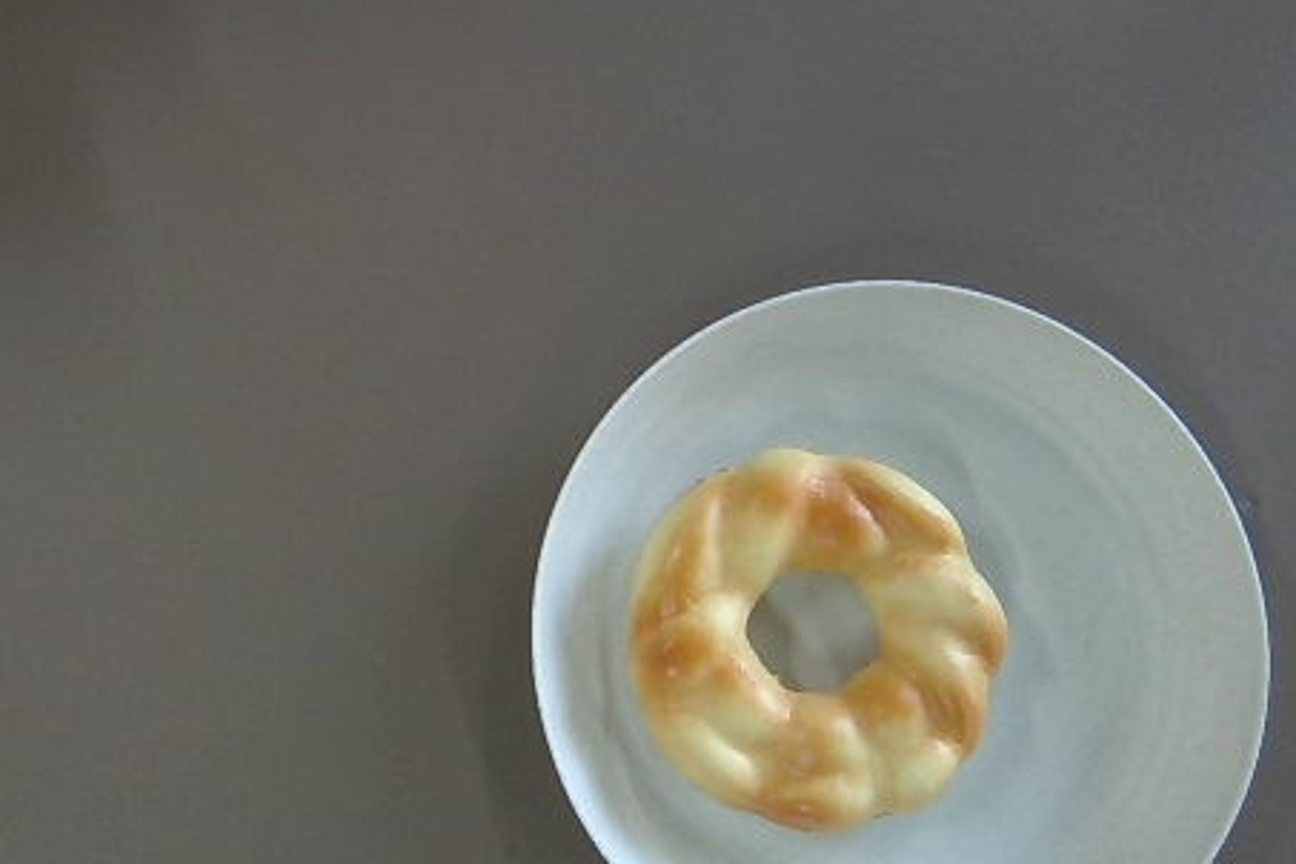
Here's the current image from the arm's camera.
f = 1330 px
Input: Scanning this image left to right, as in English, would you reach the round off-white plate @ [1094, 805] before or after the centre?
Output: after
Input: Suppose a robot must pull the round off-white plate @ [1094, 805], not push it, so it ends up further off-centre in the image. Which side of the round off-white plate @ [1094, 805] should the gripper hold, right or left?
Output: right
